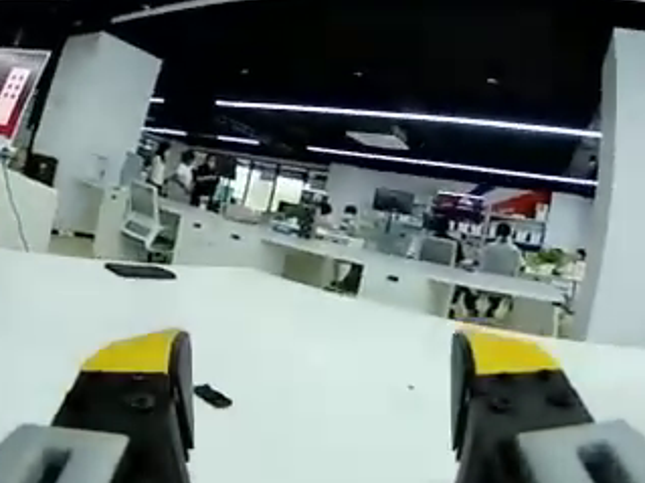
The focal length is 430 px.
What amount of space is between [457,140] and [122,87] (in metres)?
3.638

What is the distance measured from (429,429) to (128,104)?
15.001 ft

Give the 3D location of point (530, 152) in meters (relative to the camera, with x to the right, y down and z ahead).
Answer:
(2.203, -0.857, 4.059)

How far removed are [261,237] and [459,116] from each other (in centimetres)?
245.5

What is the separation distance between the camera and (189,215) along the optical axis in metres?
3.016

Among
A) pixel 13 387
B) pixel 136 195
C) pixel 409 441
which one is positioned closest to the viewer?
pixel 13 387

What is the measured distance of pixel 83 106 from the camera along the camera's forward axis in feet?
12.106

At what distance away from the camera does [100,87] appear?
377.4 cm

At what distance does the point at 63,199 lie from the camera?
12.342ft

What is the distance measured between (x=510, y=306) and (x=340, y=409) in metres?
4.024

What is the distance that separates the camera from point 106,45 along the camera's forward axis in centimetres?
371.7

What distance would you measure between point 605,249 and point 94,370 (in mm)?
2515

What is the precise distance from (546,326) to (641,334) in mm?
1758

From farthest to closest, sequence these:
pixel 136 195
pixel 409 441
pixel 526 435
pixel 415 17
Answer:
pixel 136 195
pixel 415 17
pixel 409 441
pixel 526 435

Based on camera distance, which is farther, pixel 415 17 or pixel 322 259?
pixel 322 259

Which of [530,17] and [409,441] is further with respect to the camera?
[530,17]

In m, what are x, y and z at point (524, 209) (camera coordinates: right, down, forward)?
(2.126, -0.267, 4.150)

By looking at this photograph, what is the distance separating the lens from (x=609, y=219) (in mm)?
1999

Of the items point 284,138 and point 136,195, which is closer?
point 136,195

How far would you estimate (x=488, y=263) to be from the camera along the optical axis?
375.2 centimetres

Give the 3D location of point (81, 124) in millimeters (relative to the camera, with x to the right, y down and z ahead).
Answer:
(-2444, -1076, 3706)

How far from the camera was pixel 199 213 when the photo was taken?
9.991ft

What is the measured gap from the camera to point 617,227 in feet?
6.471
